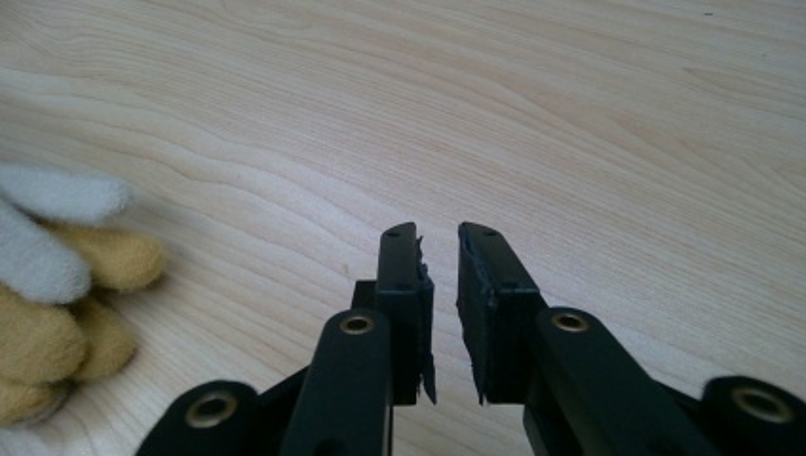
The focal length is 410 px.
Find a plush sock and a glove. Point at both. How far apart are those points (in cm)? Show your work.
Plush sock: pixel (111, 339), depth ≈ 14.8 cm
Glove: pixel (69, 344), depth ≈ 13.6 cm
Difference in the image plane ≈ 0.5 cm
Depth difference = 14.8 − 13.6 = 1.2 cm
Total distance = √(difference in the image plane² + depth difference²) = √(0.5² + 1.2²) = 1.3 cm
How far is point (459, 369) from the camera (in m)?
0.149
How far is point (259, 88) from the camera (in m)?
0.232
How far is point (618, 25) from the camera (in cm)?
24.8
